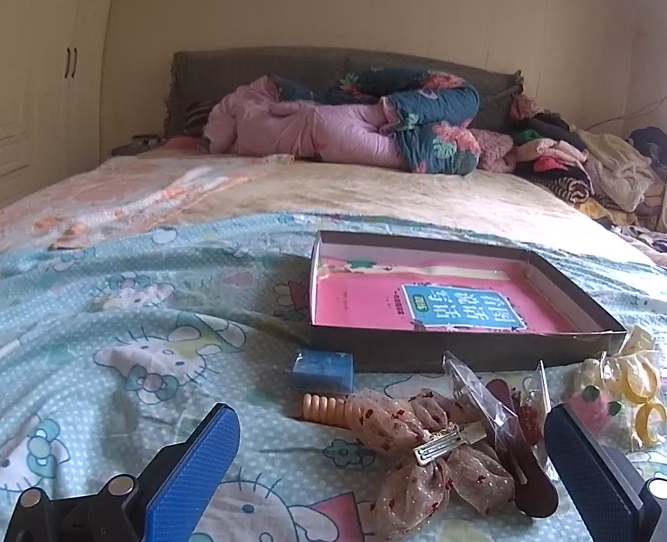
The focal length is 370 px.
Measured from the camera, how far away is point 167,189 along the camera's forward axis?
770 millimetres

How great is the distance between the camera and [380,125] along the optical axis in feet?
4.472

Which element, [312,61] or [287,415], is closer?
[287,415]

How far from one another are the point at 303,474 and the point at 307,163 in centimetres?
124.2

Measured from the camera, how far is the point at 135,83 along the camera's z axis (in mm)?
2181

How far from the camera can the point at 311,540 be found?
15.3 centimetres

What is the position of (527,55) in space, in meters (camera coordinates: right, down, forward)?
(1.209, -1.489, 1.932)

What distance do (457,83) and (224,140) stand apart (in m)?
1.044

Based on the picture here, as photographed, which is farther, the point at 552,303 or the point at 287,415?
the point at 552,303

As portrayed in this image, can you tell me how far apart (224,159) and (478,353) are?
4.337 ft

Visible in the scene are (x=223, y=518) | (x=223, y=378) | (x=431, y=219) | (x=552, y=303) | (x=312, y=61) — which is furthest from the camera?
(x=312, y=61)

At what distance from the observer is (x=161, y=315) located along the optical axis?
30.6 centimetres

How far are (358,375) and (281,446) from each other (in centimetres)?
9.0

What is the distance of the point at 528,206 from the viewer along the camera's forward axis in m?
0.992

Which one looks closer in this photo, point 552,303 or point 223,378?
point 223,378

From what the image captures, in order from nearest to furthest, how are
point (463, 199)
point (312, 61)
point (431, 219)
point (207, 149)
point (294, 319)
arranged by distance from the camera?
point (294, 319)
point (431, 219)
point (463, 199)
point (207, 149)
point (312, 61)

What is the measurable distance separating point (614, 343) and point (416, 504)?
10.23 inches

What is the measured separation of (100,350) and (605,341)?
44.7cm

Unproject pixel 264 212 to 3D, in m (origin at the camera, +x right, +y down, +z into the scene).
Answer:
(-0.123, -0.103, 0.648)

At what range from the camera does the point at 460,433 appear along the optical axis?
0.602ft

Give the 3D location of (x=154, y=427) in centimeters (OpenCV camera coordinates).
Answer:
(-12.1, 9.7, 20.7)

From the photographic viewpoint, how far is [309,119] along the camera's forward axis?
1.325 m

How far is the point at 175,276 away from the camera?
0.413 m
